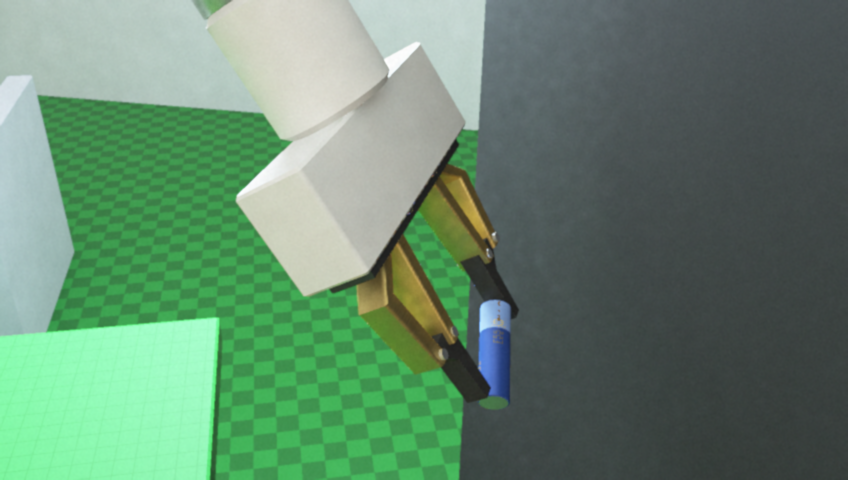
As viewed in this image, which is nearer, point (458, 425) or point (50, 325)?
point (458, 425)

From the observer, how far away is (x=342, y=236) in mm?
286

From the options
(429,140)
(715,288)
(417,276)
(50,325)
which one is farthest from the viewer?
(50,325)

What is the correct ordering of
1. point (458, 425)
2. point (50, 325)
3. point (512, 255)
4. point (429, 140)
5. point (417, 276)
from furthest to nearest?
point (50, 325) → point (458, 425) → point (512, 255) → point (429, 140) → point (417, 276)

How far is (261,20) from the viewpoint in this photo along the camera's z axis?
299 mm

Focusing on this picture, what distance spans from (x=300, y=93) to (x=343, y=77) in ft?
0.056

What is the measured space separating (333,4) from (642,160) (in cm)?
14.7

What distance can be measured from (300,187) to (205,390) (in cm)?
37.7

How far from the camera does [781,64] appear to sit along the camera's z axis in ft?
0.830

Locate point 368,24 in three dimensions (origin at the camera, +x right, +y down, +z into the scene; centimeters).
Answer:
(-19.3, -75.0, 287.6)

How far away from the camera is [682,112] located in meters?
0.318

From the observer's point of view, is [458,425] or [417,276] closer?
[417,276]

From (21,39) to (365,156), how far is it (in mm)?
3261

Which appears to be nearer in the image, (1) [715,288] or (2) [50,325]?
(1) [715,288]

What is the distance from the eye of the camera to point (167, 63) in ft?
10.085

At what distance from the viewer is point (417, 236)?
236.5 centimetres

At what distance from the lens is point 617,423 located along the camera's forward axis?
40.9cm

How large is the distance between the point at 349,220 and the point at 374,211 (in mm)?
17

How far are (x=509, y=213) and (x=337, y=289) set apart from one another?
0.944ft

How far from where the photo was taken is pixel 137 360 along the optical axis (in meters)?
0.642

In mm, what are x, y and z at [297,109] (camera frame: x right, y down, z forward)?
(-48, -49, 313)

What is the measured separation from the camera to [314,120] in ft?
1.028

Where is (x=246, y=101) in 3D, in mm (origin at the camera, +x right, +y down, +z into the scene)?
(-666, -520, 3103)
